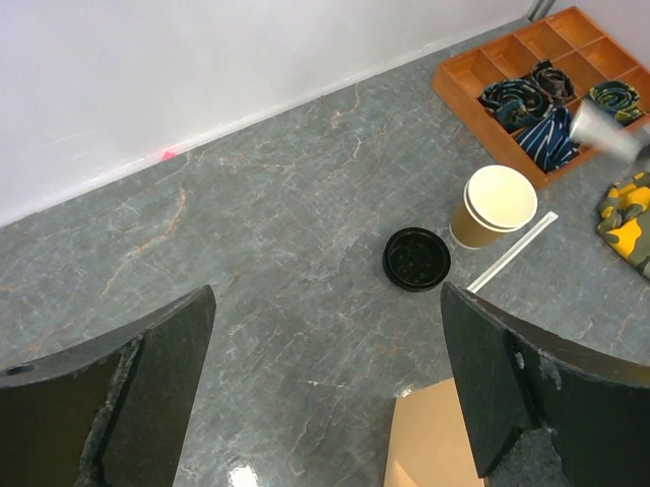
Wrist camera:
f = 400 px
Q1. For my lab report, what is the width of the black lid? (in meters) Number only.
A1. 0.089

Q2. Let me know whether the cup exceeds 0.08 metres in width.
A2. Yes.

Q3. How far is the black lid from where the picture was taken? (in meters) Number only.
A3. 0.554

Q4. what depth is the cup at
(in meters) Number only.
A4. 0.491

